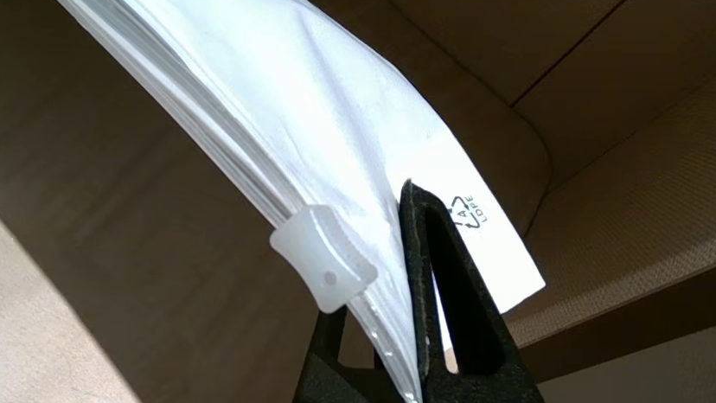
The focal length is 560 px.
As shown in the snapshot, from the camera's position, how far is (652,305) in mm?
164

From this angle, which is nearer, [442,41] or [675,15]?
[675,15]

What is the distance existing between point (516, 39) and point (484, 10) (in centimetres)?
2.3

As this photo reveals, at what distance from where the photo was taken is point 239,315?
20.0 centimetres

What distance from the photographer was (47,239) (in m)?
0.183

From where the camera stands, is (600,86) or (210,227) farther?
(600,86)

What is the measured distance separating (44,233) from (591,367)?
189mm

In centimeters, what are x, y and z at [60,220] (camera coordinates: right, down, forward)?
(-10.2, 0.6, 18.8)

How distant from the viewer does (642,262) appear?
6.98 inches

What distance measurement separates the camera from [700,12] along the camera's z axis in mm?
255

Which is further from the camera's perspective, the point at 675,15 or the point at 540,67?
the point at 540,67

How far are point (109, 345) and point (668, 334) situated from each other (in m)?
0.172

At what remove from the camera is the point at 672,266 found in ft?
0.532

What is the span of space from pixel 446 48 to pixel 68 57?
0.670 ft

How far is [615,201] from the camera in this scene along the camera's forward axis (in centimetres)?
22.9

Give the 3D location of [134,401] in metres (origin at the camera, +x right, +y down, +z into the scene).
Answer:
(-0.070, 0.062, 0.172)

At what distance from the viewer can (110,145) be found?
0.689 feet
